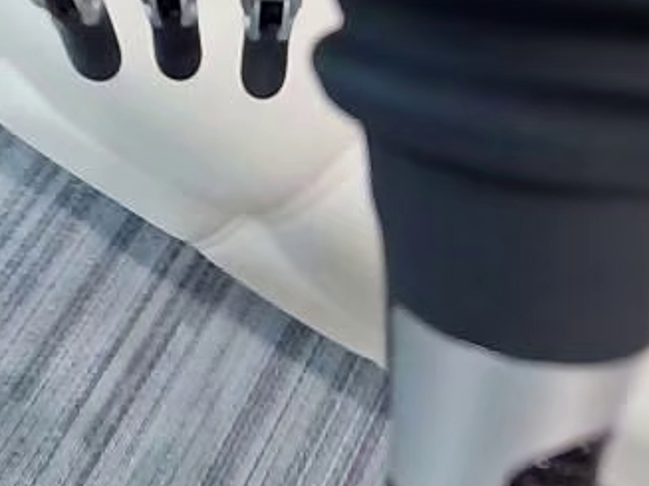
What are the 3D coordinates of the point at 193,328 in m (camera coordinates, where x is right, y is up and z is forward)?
(-0.132, -0.085, 0.596)

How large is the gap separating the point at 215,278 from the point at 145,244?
0.078m

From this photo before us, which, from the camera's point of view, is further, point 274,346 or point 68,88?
point 274,346

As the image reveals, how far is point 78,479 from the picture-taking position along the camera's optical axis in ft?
1.781

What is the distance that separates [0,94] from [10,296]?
0.211 m

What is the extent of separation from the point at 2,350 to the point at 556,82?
58.1cm

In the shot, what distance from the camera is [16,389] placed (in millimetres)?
529

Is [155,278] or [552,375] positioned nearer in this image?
[552,375]

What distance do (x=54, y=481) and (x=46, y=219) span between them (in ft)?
0.783

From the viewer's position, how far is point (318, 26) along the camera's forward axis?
0.238m

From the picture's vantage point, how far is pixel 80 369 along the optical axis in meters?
0.552

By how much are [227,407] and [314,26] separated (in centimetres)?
45.1

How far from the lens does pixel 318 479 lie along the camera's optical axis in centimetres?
62.9

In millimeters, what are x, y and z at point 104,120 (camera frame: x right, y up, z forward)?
(-138, 77, 358)

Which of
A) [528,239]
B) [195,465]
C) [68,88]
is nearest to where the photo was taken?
[528,239]

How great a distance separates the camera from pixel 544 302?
0.063 m

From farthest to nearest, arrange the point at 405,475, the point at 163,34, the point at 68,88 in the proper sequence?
the point at 68,88, the point at 163,34, the point at 405,475

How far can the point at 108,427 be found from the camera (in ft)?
1.829

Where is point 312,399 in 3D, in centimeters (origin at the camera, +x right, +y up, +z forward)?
(-1.4, -16.1, 63.5)

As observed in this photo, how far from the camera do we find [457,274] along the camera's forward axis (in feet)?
0.213

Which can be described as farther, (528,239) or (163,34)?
(163,34)

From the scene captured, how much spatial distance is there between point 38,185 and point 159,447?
277mm

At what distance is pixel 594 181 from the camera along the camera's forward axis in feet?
0.175
